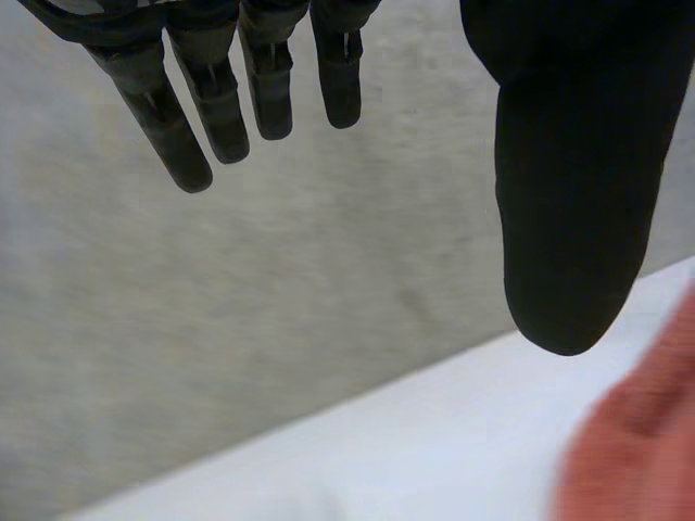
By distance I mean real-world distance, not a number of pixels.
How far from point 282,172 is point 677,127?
2.396 ft

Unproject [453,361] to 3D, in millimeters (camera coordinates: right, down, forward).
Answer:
(157, 147, 637)

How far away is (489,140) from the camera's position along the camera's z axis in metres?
0.688

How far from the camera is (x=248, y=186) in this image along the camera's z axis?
0.592 metres

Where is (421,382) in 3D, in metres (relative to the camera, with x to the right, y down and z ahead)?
(0.103, 0.167, 0.599)

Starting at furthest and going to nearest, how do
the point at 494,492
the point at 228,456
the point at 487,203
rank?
the point at 487,203 → the point at 228,456 → the point at 494,492

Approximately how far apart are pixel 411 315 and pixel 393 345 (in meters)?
0.053

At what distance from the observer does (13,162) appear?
52.3cm

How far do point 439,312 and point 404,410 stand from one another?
18.6cm

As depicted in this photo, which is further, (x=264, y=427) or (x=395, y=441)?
(x=264, y=427)

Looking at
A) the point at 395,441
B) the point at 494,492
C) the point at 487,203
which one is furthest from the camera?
the point at 487,203

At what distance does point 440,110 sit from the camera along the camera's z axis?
667 mm

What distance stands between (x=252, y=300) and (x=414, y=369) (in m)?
0.264

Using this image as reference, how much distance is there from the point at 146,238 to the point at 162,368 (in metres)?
0.173

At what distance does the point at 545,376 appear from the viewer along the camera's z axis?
49.4 cm

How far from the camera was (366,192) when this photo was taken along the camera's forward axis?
63.4 cm

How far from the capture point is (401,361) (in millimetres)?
641

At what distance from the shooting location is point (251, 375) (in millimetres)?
588

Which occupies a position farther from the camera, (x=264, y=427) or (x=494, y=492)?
(x=264, y=427)

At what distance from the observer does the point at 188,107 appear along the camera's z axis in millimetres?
572

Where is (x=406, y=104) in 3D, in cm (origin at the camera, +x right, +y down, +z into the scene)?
(8.9, -24.5, 65.3)

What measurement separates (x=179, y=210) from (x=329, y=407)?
346 millimetres

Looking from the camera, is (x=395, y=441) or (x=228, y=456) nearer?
(x=395, y=441)
